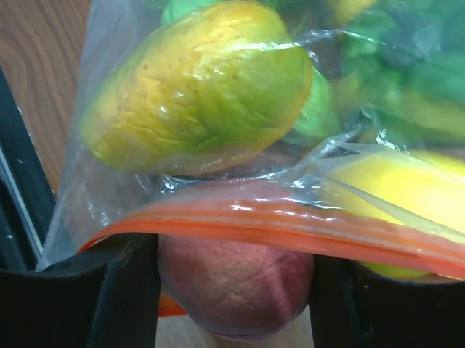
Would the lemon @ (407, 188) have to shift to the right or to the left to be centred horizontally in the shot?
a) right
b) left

b)

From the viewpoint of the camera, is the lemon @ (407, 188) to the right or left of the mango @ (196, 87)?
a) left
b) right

b)

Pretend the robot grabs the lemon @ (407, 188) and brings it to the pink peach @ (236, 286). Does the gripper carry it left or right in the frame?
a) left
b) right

a)

